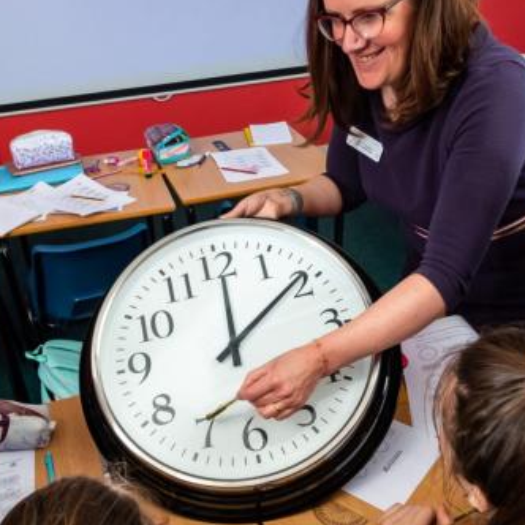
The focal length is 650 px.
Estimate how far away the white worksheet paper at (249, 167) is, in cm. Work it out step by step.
Edge pixels: (210, 155), (288, 171)
Actual span ≈ 39.6 cm
Span in the image = √((288 − 210)² + (171 − 155)²) = 80 px
Distance = focal length × actual span / span in the image = 650 × 39.6 / 80 = 321.8 cm
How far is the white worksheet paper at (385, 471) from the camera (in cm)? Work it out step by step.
Edge pixels: (424, 431), (367, 505)
Actual span ≈ 18.0 cm
Span in the image = √((424 − 367)² + (505 − 431)²) = 93 px
Distance = focal length × actual span / span in the image = 650 × 18.0 / 93 = 125.8 cm
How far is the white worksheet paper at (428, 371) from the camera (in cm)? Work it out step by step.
Edge pixels: (461, 317), (412, 424)
Actual span ≈ 27.0 cm
Span in the image = √((461 − 412)² + (424 − 317)²) = 118 px
Distance = focal length × actual span / span in the image = 650 × 27.0 / 118 = 148.7 cm
